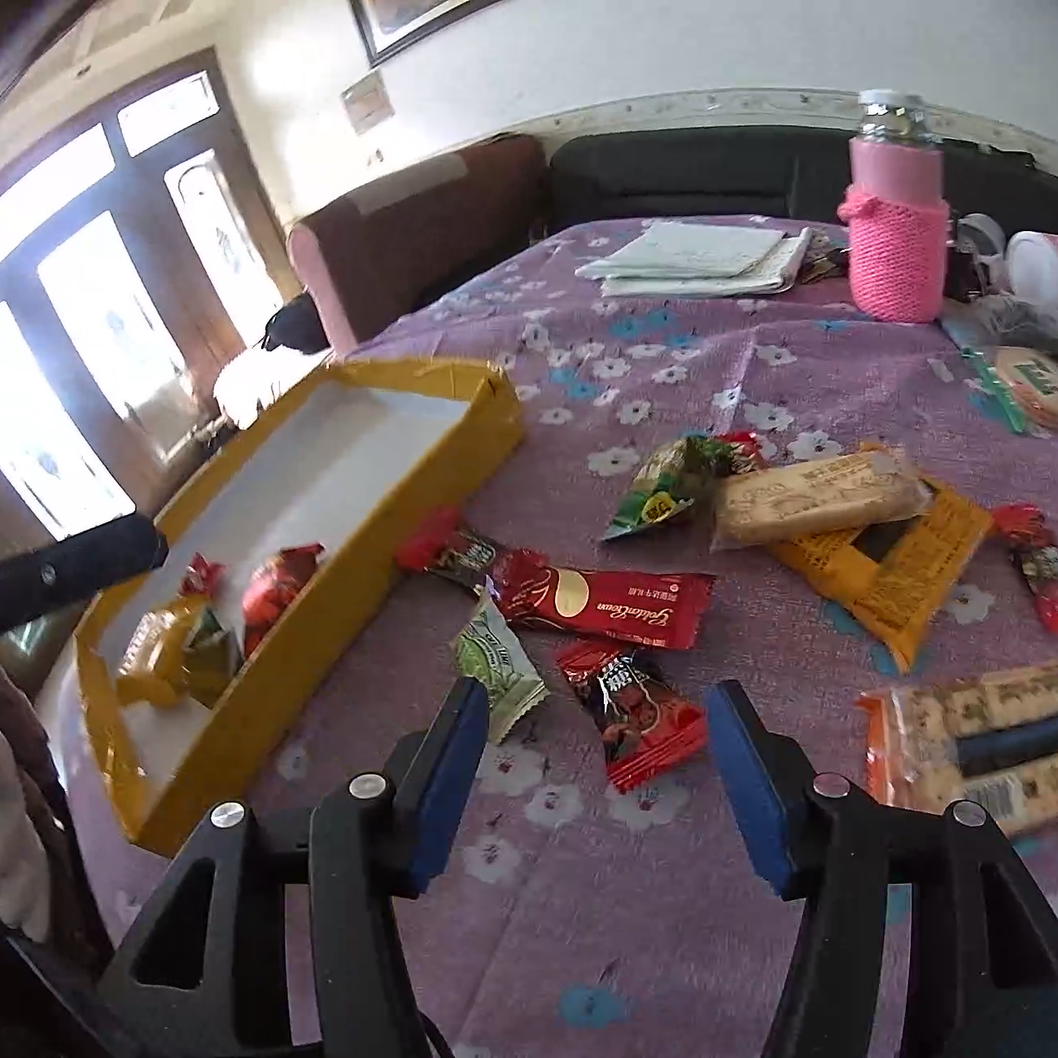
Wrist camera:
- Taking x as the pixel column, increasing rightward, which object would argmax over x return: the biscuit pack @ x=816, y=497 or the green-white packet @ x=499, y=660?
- the biscuit pack
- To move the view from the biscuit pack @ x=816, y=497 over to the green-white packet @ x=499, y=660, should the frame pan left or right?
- left
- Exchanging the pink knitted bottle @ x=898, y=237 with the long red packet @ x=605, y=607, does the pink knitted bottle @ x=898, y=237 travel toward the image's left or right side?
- left
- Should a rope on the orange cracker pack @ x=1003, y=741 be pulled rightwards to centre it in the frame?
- no
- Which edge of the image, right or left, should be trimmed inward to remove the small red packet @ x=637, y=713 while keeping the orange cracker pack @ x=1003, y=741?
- left
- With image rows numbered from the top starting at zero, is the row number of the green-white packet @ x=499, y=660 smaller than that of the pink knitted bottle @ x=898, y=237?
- no
